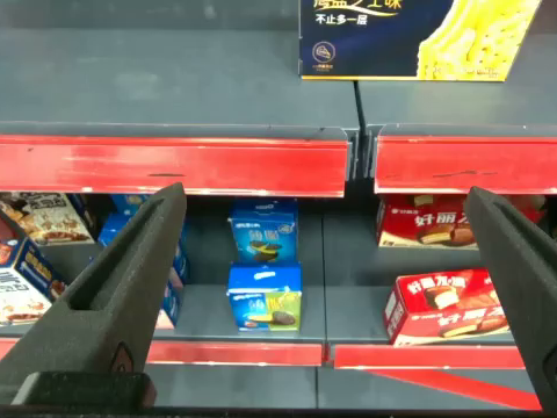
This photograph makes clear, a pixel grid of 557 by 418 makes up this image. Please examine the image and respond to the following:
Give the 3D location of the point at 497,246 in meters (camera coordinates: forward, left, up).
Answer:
(0.100, -0.061, -0.010)

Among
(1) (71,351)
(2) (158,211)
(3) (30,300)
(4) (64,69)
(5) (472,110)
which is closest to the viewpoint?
(1) (71,351)

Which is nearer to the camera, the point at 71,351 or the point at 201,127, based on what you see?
the point at 71,351

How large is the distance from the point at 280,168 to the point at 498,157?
0.500ft

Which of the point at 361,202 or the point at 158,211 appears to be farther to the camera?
the point at 361,202

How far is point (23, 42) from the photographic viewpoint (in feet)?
1.14

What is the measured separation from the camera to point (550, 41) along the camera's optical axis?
32.1 centimetres

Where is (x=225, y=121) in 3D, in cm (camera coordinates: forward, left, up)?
(26.6, 3.7, 6.2)

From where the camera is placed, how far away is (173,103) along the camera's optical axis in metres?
0.28

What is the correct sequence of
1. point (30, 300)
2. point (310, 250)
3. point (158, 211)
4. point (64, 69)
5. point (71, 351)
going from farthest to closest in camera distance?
point (310, 250) → point (30, 300) → point (64, 69) → point (158, 211) → point (71, 351)

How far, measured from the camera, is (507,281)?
0.10 metres

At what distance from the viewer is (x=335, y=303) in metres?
0.60

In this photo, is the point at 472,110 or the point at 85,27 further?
the point at 85,27

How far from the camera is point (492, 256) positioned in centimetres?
10.4

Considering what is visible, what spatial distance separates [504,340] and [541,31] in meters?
0.43

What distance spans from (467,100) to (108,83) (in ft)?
0.91

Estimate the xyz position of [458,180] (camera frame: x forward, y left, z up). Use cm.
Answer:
(26.2, -12.9, 2.1)

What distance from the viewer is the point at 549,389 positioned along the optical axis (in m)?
0.08

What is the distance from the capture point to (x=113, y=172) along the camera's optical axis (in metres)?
0.27

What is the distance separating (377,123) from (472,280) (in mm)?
351

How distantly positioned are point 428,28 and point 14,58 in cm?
33.8

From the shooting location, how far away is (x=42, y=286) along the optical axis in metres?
0.54

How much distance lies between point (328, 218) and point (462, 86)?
0.44m
